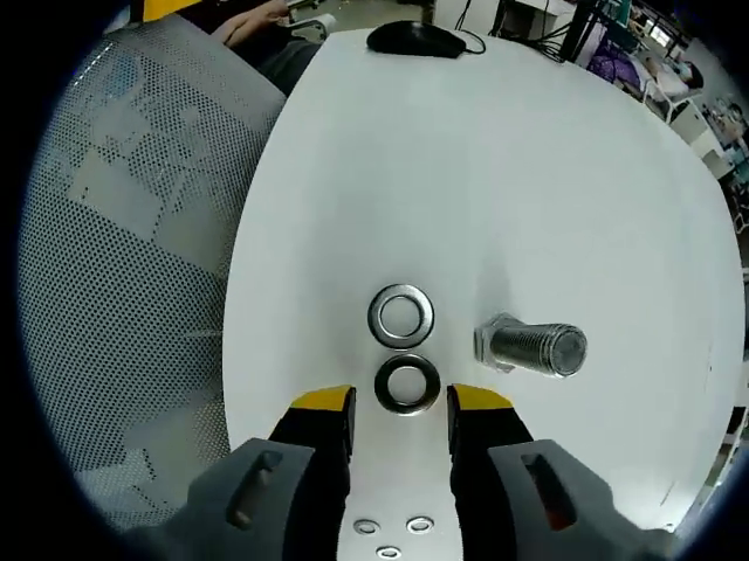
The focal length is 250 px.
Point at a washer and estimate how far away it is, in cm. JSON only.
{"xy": [396, 291], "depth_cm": 14.0}
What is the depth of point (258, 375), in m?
0.134
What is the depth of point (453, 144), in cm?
16.0
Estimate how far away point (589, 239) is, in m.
0.141
